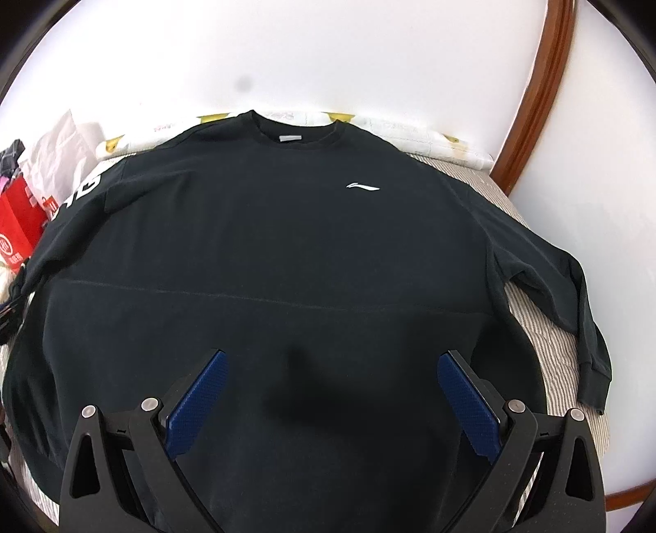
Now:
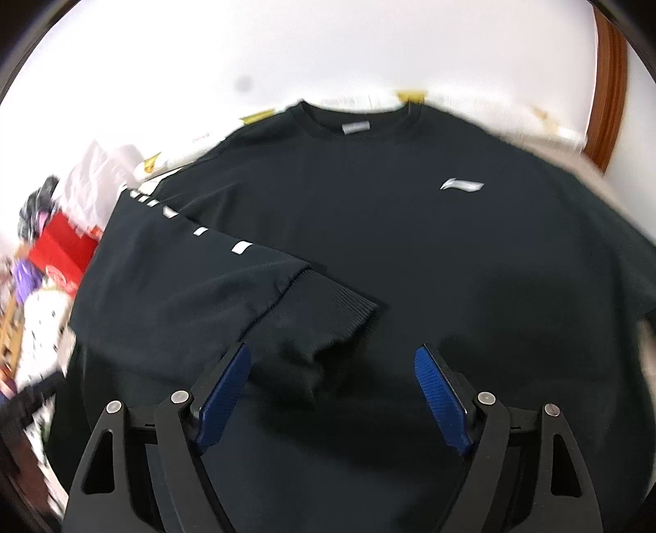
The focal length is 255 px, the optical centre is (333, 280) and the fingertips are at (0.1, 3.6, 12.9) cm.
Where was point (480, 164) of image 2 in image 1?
[384, 173]
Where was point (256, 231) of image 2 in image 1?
[203, 212]
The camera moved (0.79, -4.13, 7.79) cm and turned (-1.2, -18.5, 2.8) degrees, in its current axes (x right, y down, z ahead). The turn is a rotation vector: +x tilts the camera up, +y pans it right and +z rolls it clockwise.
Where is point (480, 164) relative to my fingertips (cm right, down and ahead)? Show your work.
In image 1: (384, 173)
Lens distortion: too large to triangulate
Depth by eye ≈ 22.9 cm
Right of the camera ≈ 16.5 cm
Down from the camera ≈ -13.1 cm
From the fingertips = (right, down, depth) − fingertips = (16.5, -13.1, 22.9) − (0.1, 3.6, 12.9) = (16.4, -16.7, 10.0) cm
Between the fingers? no
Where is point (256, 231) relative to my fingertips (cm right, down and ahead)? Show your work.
In image 1: (203, 212)
Lens distortion: too large to triangulate
Depth by eye ≈ 20.6 cm
Right of the camera ≈ -6.5 cm
Down from the camera ≈ -4.2 cm
From the fingertips = (right, down, depth) − fingertips = (-6.5, -4.2, 20.6) − (0.1, 3.6, 12.9) = (-6.6, -7.8, 7.7) cm
Between the fingers? no
